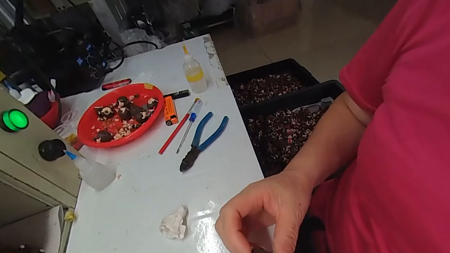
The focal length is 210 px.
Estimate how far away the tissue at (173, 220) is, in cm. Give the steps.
Edge pixels: (181, 204), (181, 239)
True size across the line of sight ~ 4.6 cm
Apparent size = 239 - 204 = 35 px
Depth = focal length * true size / apparent size = 210 * 4.6 / 35 = 27.6 cm
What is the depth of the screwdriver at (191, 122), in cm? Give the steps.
Edge pixels: (198, 98), (178, 153)
True size across the line of sight ~ 11.2 cm
Apparent size = sqrt((198 - 178)**2 + (153 - 98)**2) = 59 px
Depth = focal length * true size / apparent size = 210 * 11.2 / 59 = 39.9 cm
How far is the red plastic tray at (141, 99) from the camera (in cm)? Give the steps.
Edge pixels: (79, 139), (162, 93)
True size across the line of sight ~ 20.3 cm
Apparent size = sqrt((162 - 79)**2 + (139 - 93)**2) = 95 px
Depth = focal length * true size / apparent size = 210 * 20.3 / 95 = 44.9 cm
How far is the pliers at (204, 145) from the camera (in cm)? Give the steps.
Edge pixels: (227, 116), (179, 169)
True size across the line of sight ~ 12.5 cm
Apparent size = sqrt((227 - 179)**2 + (169 - 116)**2) = 72 px
Depth = focal length * true size / apparent size = 210 * 12.5 / 72 = 36.5 cm
